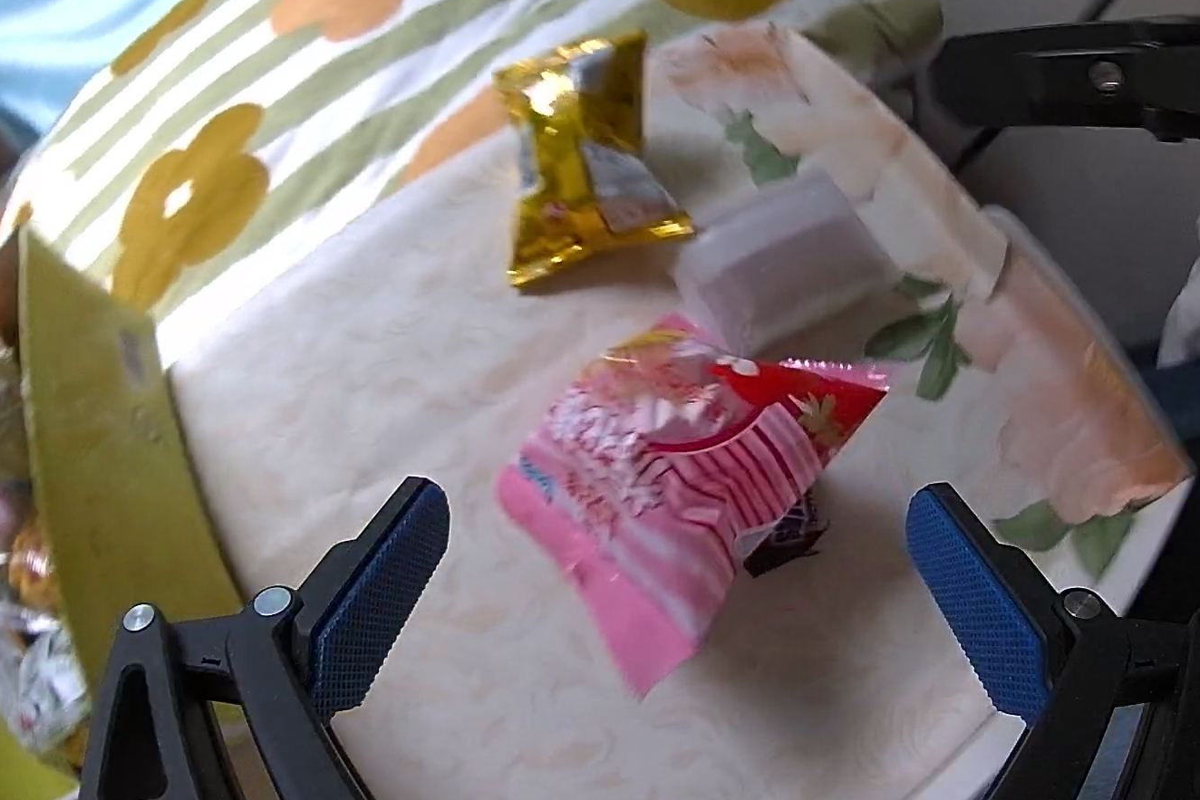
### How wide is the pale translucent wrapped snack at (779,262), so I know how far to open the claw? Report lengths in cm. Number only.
6.0

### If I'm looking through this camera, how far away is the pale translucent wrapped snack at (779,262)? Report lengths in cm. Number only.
22.7

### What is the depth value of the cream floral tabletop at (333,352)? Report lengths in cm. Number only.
23.1

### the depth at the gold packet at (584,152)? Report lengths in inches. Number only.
8.8

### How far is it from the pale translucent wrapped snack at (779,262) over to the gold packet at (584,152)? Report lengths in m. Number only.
0.094

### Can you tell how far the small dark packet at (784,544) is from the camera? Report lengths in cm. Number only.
20.4

